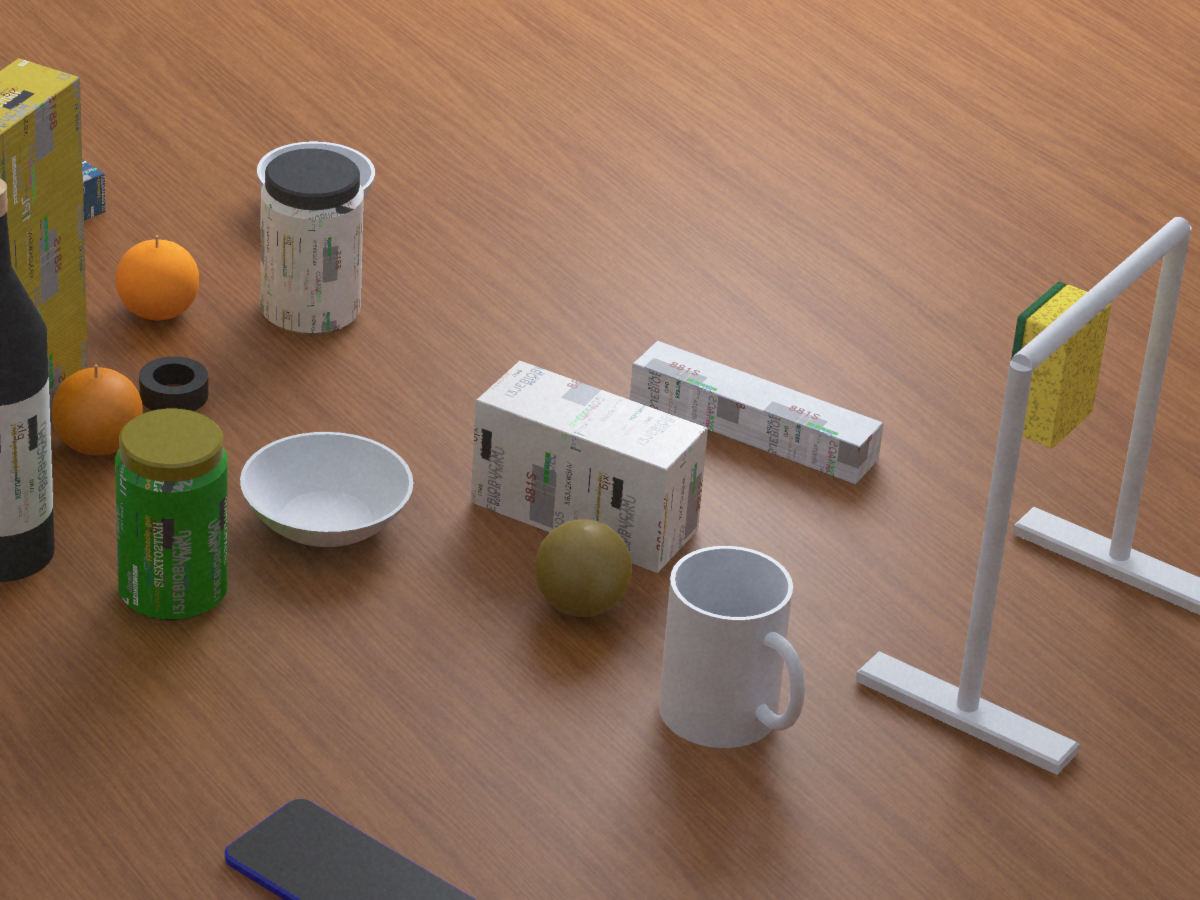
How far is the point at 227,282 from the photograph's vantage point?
274.3cm

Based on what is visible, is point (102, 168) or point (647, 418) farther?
point (102, 168)

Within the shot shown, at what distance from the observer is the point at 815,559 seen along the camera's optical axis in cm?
248.2

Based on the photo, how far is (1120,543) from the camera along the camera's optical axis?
2.475m

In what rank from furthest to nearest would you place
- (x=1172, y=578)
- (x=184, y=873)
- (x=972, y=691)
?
1. (x=1172, y=578)
2. (x=972, y=691)
3. (x=184, y=873)

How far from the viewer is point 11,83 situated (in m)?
2.425

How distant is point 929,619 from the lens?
2430 millimetres

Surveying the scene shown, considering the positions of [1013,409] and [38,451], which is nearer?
[1013,409]

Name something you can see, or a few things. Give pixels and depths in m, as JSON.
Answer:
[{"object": "sponge", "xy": [1063, 369], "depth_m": 2.241}, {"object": "jar", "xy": [311, 241], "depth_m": 2.630}]

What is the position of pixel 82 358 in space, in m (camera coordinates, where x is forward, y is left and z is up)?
(2.570, 0.392, 0.069)

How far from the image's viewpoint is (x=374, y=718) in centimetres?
230.0

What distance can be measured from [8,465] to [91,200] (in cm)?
50.7

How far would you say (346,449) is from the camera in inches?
98.85

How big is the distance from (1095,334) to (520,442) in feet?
1.446

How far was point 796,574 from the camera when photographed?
8.087 feet

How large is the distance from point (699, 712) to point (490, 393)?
1.052 ft

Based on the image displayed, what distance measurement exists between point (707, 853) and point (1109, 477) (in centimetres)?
55.5

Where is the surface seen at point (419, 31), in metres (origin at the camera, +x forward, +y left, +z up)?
(3.118, 0.166, 0.385)
